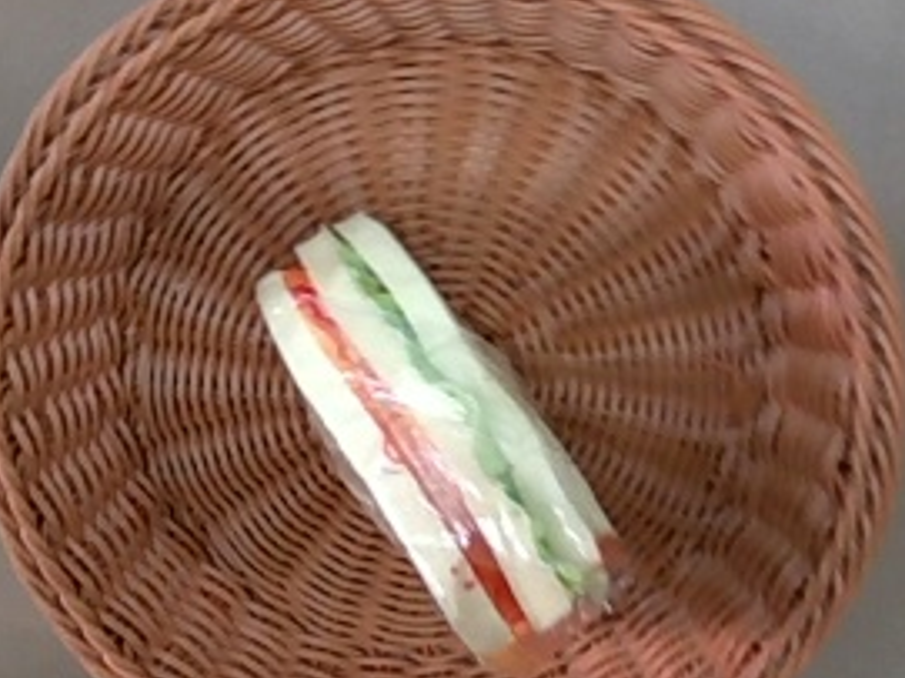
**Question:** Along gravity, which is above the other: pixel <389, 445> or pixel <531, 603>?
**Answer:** Pixel <531, 603>

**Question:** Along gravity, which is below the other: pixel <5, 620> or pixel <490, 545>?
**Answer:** Pixel <5, 620>

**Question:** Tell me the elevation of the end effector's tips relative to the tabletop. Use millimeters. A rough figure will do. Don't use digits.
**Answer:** Two hundred ninety-two millimetres

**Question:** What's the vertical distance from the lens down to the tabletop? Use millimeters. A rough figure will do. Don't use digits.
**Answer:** Four hundred forty-three millimetres

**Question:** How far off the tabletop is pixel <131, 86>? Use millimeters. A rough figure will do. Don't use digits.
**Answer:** Fifty-one millimetres

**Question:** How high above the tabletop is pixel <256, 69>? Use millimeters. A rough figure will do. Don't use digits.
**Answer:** Twenty-four millimetres

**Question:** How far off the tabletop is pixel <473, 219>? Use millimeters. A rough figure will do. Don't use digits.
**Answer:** Seventeen millimetres

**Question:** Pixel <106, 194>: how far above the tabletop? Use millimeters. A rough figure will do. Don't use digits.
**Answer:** Thirty-four millimetres

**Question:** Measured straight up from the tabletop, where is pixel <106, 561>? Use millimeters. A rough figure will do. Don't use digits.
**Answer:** Thirty-nine millimetres

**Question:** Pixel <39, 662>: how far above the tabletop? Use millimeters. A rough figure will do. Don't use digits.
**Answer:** Zero millimetres

